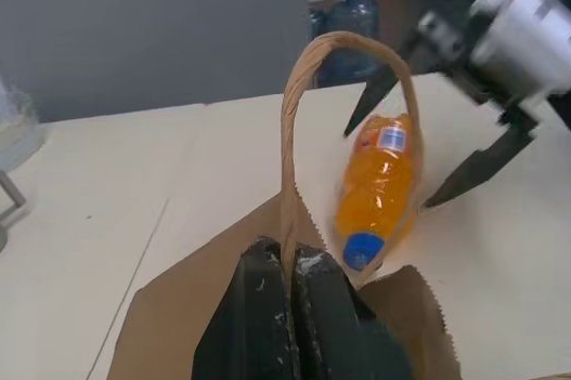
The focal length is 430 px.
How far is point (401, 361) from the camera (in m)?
0.062
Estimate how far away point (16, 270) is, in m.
0.426
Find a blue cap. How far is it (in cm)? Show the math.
Location: (364, 245)
Edge pixels: (348, 263), (372, 234)
Size in the image = sqrt((372 - 348)^2 + (263 - 234)^2) = 38 px
True size: about 2.7 cm
Distance from the camera = focal length * true size / size in the image = 430 * 2.7 / 38 = 30.6 cm
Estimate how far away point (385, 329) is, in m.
0.066
